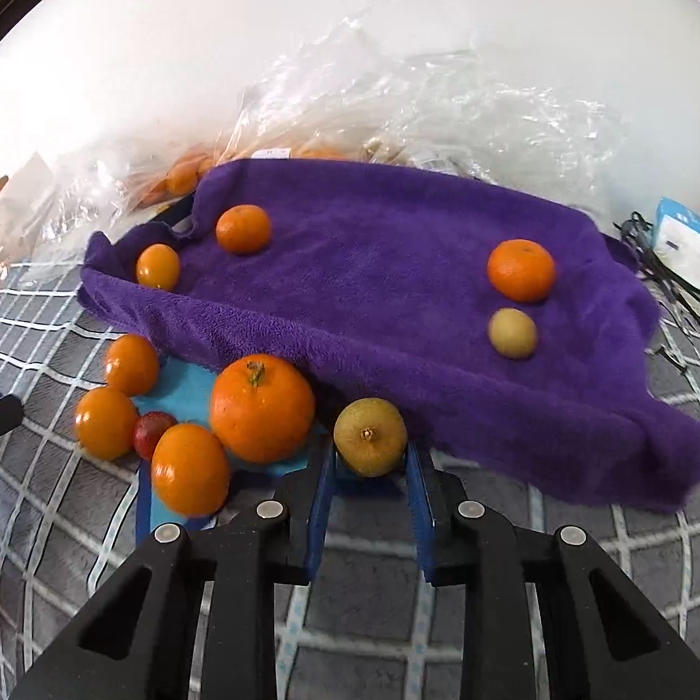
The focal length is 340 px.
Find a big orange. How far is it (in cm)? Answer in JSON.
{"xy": [261, 407], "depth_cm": 11.1}
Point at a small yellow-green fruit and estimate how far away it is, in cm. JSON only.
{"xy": [370, 437], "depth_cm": 10.9}
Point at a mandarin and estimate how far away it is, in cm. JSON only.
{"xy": [520, 269], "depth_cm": 17.3}
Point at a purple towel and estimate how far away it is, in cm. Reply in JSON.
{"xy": [363, 293], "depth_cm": 19.0}
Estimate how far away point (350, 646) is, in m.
0.08
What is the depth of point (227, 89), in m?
0.32
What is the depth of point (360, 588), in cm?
9.8
